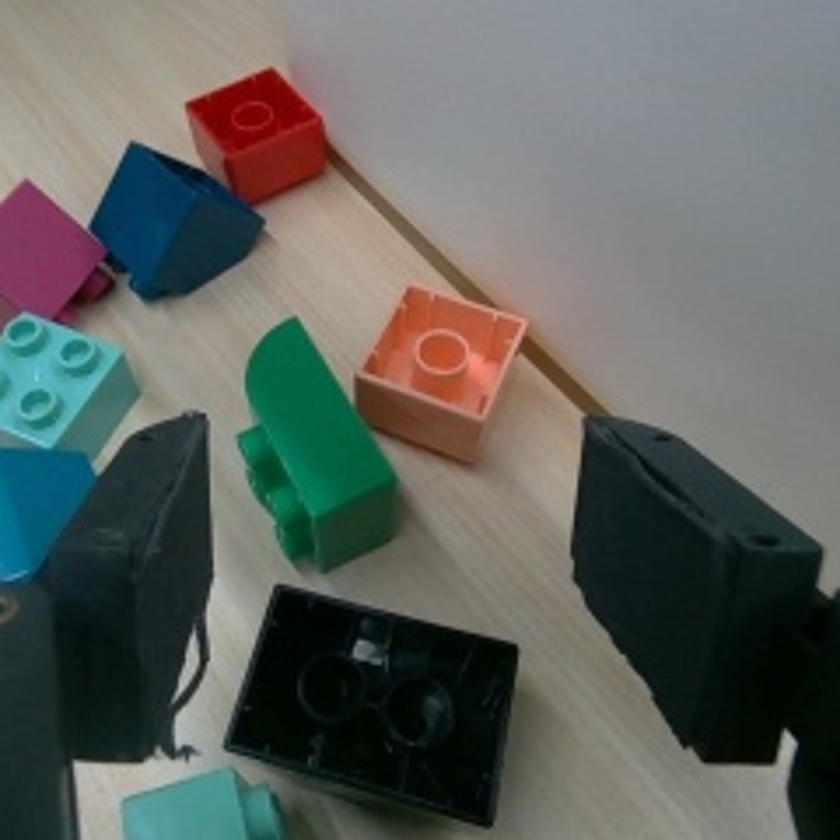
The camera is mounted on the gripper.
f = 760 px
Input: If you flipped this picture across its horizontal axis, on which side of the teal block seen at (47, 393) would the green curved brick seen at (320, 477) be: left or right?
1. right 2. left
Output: 1. right
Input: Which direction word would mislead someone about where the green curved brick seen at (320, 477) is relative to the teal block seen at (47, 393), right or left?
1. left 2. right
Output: 1. left
